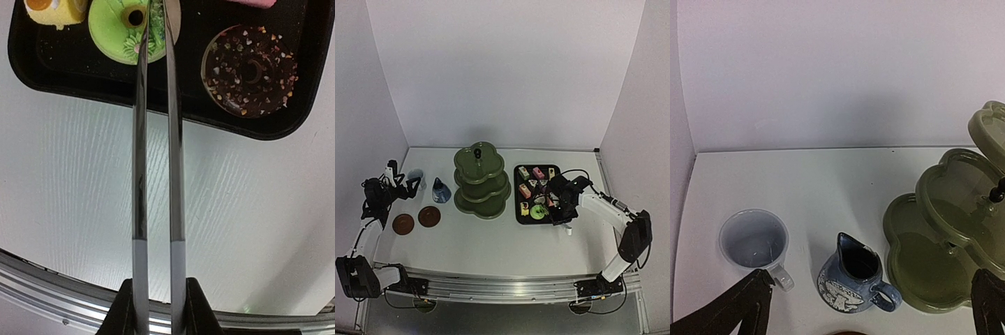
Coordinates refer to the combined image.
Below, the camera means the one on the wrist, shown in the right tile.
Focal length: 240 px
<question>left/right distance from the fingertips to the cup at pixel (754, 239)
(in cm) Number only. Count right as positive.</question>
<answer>-16</answer>
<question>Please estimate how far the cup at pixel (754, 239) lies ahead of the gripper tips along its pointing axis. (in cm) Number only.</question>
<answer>15</answer>
